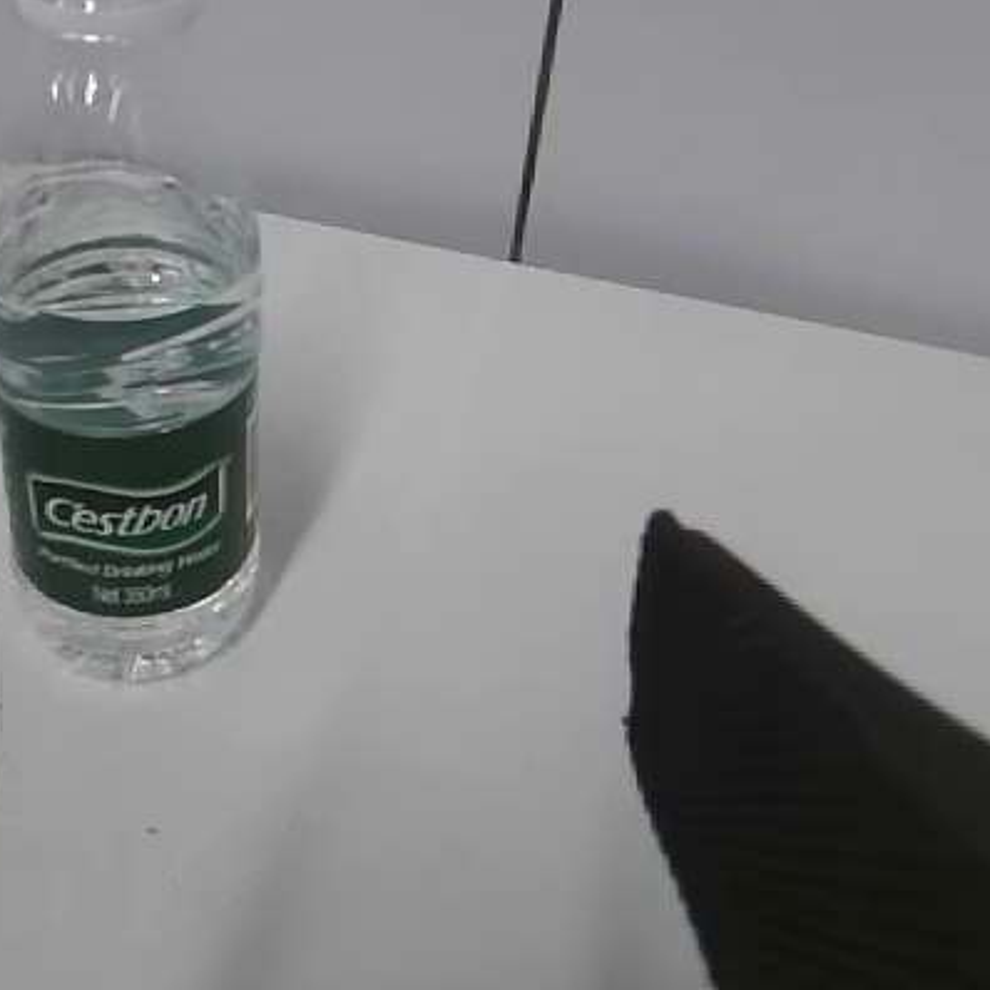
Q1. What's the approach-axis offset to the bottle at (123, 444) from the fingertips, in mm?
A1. 127 millimetres.

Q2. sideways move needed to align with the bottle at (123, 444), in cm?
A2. Left by 3.8 centimetres.

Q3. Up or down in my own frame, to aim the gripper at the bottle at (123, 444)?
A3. Down.

